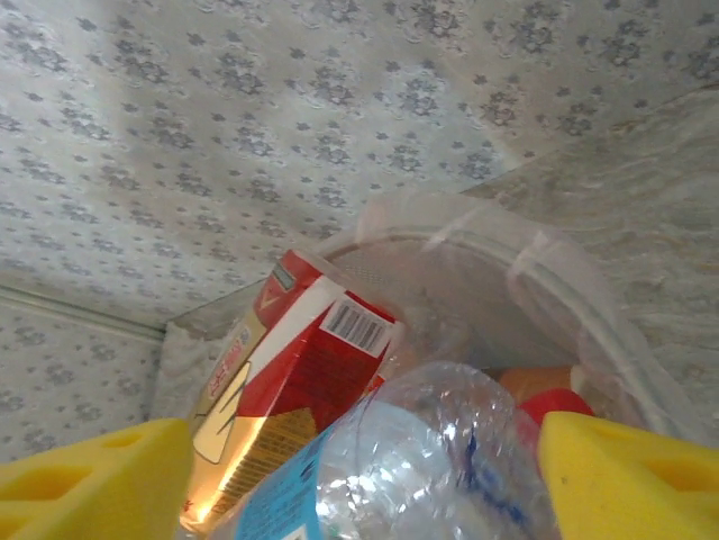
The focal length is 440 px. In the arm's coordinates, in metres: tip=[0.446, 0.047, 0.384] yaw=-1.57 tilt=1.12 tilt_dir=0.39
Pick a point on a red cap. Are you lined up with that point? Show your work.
Red cap: pixel (565, 399)
Where the gripper would land if lowered straight down: (658, 501)
Error right in the image ≈ 0.018 m (as if seen from straight overhead; perspective puts the point's pixel left of the landing spot)
Error up in the image ≈ 0.024 m
Image right, in the arm's axes = (cos(yaw), sin(yaw)) = (cos(-1.57), sin(-1.57)) = (0.001, -1.000)
Image up, in the arm's axes = (-sin(yaw), cos(yaw)) = (1.000, 0.001)
Move = error right * image right + error up * image up = 0.018 * (0.001, -1.000) + 0.024 * (1.000, 0.001) = (0.024, -0.018) m
Goal = tip + move = (0.446, 0.047) + (0.024, -0.018) = (0.470, 0.029) m
Length of the move = sqrt(0.024^2 + (-0.018)^2) = 0.030 m
Lined up (within 0.02 m)? 0.030 >= 0.02, so no
